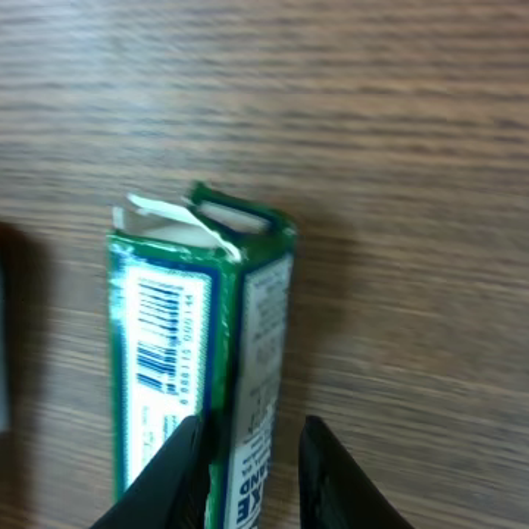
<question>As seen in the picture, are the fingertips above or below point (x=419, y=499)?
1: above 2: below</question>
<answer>1: above</answer>
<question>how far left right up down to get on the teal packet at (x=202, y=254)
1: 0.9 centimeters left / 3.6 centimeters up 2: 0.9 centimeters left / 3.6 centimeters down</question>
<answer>1: 0.9 centimeters left / 3.6 centimeters up</answer>
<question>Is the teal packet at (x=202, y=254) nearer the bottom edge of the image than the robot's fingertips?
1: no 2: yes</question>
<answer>1: no</answer>
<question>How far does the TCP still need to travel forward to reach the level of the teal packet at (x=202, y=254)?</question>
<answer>0.9 centimeters</answer>
